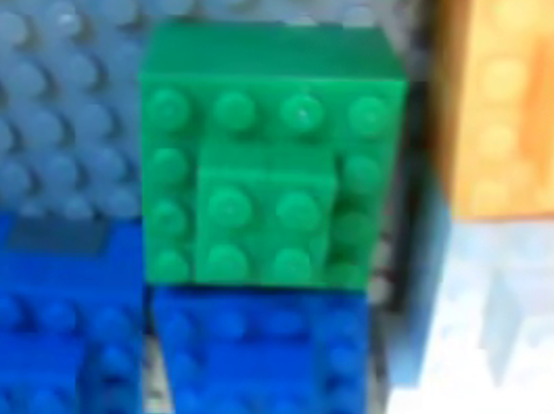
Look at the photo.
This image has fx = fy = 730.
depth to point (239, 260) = 8.6 centimeters
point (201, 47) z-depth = 9.2 centimeters
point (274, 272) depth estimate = 8.8 centimeters
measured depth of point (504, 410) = 11.7 centimeters
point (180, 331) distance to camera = 9.9 centimeters
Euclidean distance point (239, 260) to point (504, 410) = 5.7 centimeters
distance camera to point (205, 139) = 8.6 centimeters
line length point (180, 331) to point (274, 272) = 2.0 centimeters
